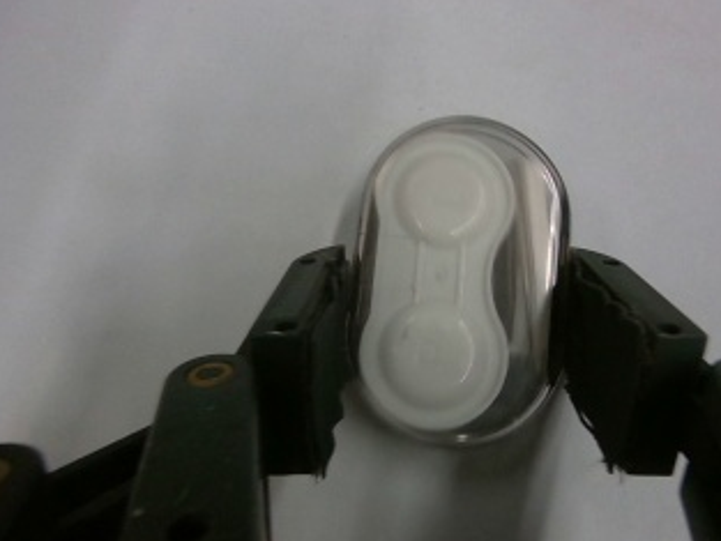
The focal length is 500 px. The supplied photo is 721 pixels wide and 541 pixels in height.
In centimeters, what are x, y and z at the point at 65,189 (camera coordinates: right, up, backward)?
(-6.6, 1.8, -11.9)

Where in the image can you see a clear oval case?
(461, 282)

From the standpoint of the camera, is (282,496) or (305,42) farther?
(305,42)

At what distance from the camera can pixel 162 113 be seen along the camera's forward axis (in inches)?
4.78

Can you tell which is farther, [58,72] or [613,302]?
[58,72]

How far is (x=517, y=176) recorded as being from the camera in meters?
0.10

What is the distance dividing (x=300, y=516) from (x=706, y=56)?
0.14 metres

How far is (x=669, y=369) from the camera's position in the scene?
0.210ft

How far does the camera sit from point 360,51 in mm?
122

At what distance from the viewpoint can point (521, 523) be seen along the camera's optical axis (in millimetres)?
99

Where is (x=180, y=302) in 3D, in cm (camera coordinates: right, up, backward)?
(-3.8, -0.7, -11.2)

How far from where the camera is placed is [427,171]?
96 mm

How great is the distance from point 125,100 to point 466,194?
0.08 metres

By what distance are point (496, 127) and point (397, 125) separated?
2.3 cm

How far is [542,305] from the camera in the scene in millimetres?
86

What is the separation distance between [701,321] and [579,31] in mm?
76

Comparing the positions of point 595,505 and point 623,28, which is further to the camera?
point 623,28

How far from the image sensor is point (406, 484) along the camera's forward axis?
0.10 m
